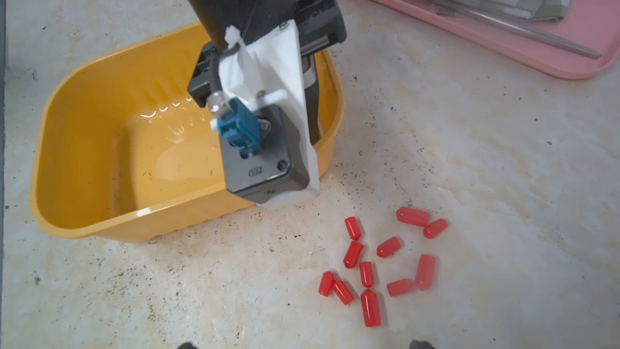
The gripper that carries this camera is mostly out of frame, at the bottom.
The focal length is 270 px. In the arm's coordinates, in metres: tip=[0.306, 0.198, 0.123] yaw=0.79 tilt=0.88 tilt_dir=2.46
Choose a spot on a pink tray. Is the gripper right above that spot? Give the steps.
Pink tray: pixel (611, 0)
Where the gripper would land: (327, 331)
Error right in the image ≈ 0.283 m
Error up in the image ≈ 0.275 m
Image right, in the arm's axes = (cos(yaw), sin(yaw)) = (cos(0.79), sin(0.79)) = (0.704, 0.710)
Image up, in the arm's axes = (-sin(yaw), cos(yaw)) = (-0.710, 0.704)
Move = error right × image right + error up × image up = 0.283 × (0.704, 0.710) + 0.275 × (-0.710, 0.704) = (0.004, 0.395) m
New position = tip + move = (0.306, 0.198) + (0.004, 0.395) = (0.310, 0.593) m
Distance to move = √(0.004² + 0.395²) = 0.395 m
Lined up (within 0.02 m)? 0.395 ≥ 0.02, so no
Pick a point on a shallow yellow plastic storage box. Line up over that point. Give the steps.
Shallow yellow plastic storage box: pixel (128, 171)
Where the gripper would land: (327, 331)
Error right in the image ≈ -0.198 m
Error up in the image ≈ 0.133 m
Image right, in the arm's axes = (cos(yaw), sin(yaw)) = (cos(0.79), sin(0.79)) = (0.704, 0.710)
Image up, in the arm's axes = (-sin(yaw), cos(yaw)) = (-0.710, 0.704)
Move = error right × image right + error up × image up = -0.198 × (0.704, 0.710) + 0.133 × (-0.710, 0.704) = (-0.234, -0.047) m
New position = tip + move = (0.306, 0.198) + (-0.234, -0.047) = (0.072, 0.151) m
Distance to move = √((-0.234)² + (-0.047)²) = 0.239 m
Lined up before moving (within 0.02 m)? 0.239 ≥ 0.02, so no
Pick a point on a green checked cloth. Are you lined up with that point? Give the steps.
Green checked cloth: pixel (539, 1)
Where the gripper would land: (327, 331)
Error right in the image ≈ 0.210 m
Error up in the image ≈ 0.267 m
Image right, in the arm's axes = (cos(yaw), sin(yaw)) = (cos(0.79), sin(0.79)) = (0.704, 0.710)
Image up, in the arm's axes = (-sin(yaw), cos(yaw)) = (-0.710, 0.704)
Move = error right × image right + error up × image up = 0.210 × (0.704, 0.710) + 0.267 × (-0.710, 0.704) = (-0.042, 0.337) m
New position = tip + move = (0.306, 0.198) + (-0.042, 0.337) = (0.264, 0.535) m
Distance to move = √((-0.042)² + 0.337²) = 0.340 m
Lined up (within 0.02 m)? 0.340 ≥ 0.02, so no
